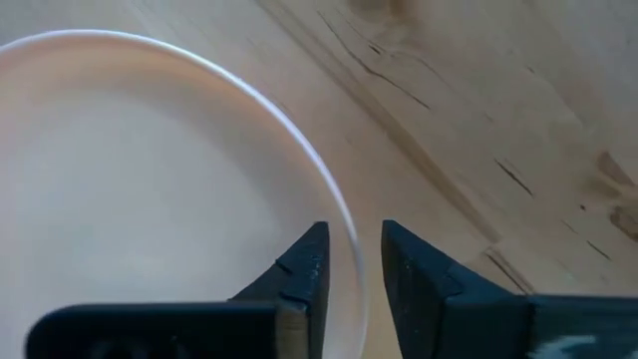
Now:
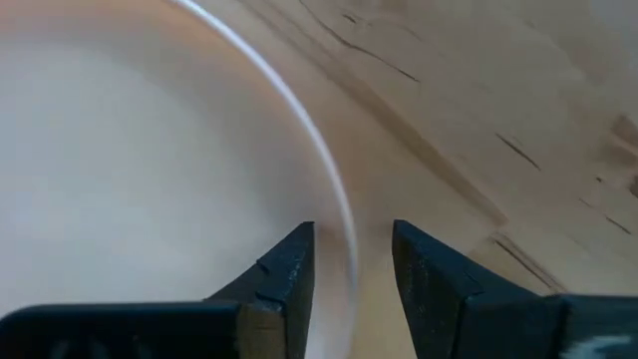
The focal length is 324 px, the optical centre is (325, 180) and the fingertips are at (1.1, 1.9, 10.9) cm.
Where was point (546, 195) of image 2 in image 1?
[537, 218]
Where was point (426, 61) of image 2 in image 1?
[439, 92]
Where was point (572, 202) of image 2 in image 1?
[559, 227]
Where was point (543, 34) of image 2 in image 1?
[544, 79]
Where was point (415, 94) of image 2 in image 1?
[426, 119]
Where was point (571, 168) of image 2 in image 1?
[559, 195]
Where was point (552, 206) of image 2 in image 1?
[541, 229]
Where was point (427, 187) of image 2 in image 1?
[430, 202]
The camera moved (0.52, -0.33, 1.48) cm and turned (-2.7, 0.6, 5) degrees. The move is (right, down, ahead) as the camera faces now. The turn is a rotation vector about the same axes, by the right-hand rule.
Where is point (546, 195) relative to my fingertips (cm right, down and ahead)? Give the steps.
Same point in image 1: (537, 218)
Lens distortion: small, but there's too little parallax to triangulate reliably
Estimated depth ≈ 10.7 cm
Right of the camera = (x - centre x) × depth / focal length = (546 - 325) × 10.7 / 324 = 7.3 cm
Down from the camera = (y - centre y) × depth / focal length = (195 - 180) × 10.7 / 324 = 0.5 cm
Offset = (right, down, depth) - fingertips = (7.3, 0.5, 10.7) - (1.1, 1.9, 10.9) = (6.2, -1.4, -0.2) cm
Between the fingers? no
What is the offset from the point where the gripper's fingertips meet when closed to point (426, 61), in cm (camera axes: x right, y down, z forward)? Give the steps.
Same point in image 1: (439, 92)
Lens distortion: small
With the camera's turn undone = (439, 92) rotated by (2.7, -0.6, -5) degrees = (428, 66)
Shift in y = 66 - 61 = 5 px, too small to triangulate
Estimated depth ≈ 10.0 cm
Right of the camera = (x - centre x) × depth / focal length = (426 - 325) × 10.0 / 324 = 3.1 cm
Down from the camera = (y - centre y) × depth / focal length = (61 - 180) × 10.0 / 324 = -3.7 cm
Offset = (right, down, depth) - fingertips = (3.1, -3.7, 10.0) - (1.1, 1.9, 10.9) = (2.0, -5.6, -0.9) cm
Between the fingers? no
